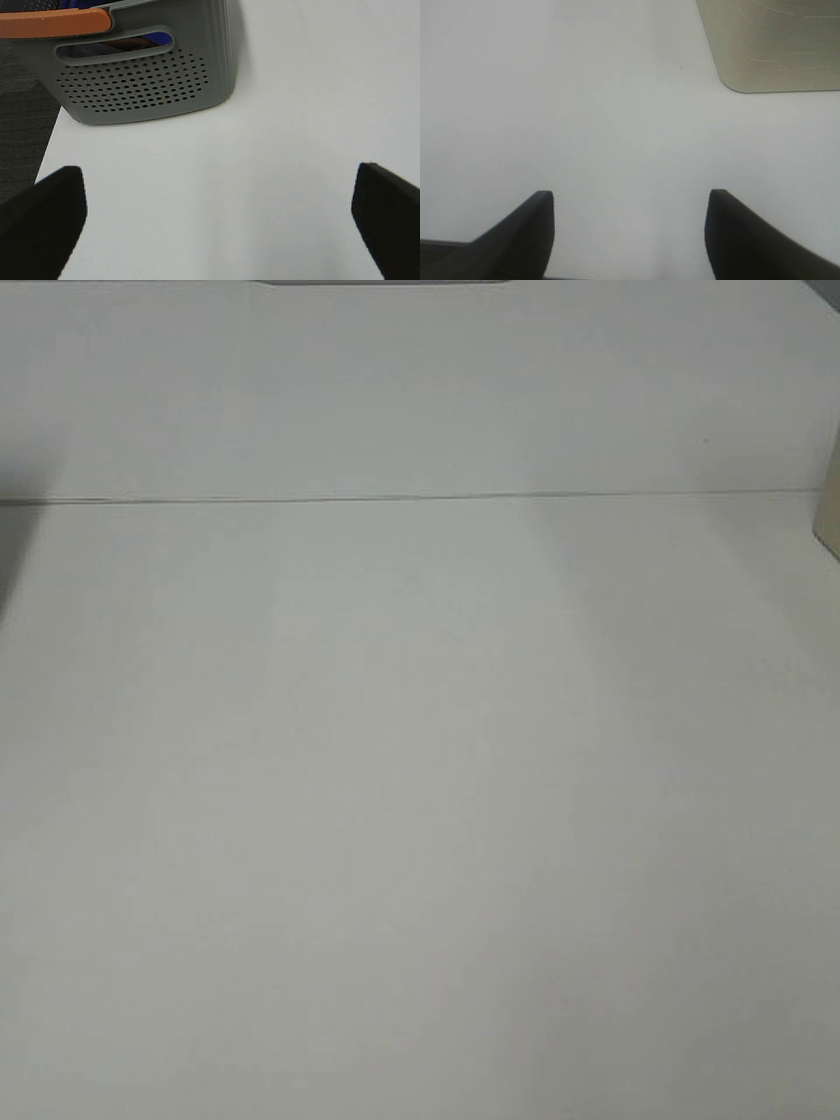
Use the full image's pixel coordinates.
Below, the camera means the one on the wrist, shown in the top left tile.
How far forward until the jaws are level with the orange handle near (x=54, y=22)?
approx. 0.214 m
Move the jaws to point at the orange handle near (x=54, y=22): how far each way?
0.145 m left, 0.028 m up
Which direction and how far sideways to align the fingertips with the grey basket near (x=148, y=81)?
0.078 m left
